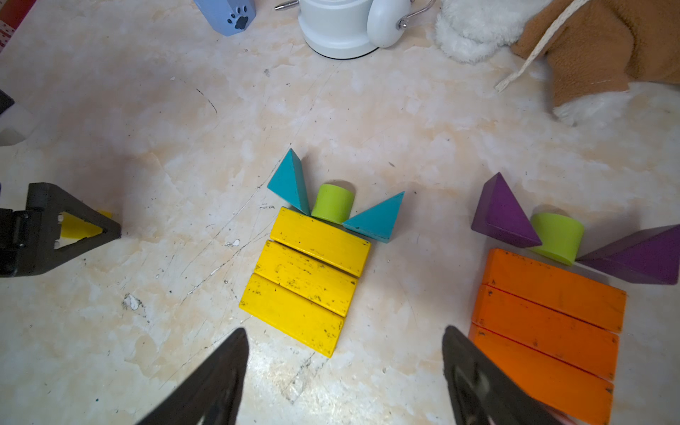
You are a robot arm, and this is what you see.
Before the grasp: does the lime stub at (332, 204) fit within a 4.6 cm grip aperture?
Answer: yes
Next, the distance between the lime stub at (332, 204) and the orange bars at (548, 317). Use cm. Roughly is fine. Digits only.
Answer: 18
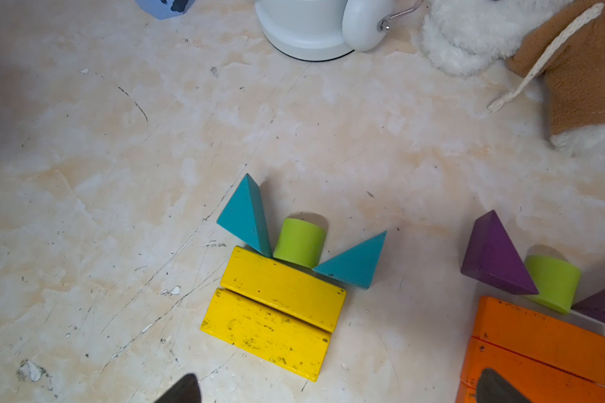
Before the grasp: does the lime-green stub at (299, 241) fit within a 1.8 cm grip aperture?
Answer: no
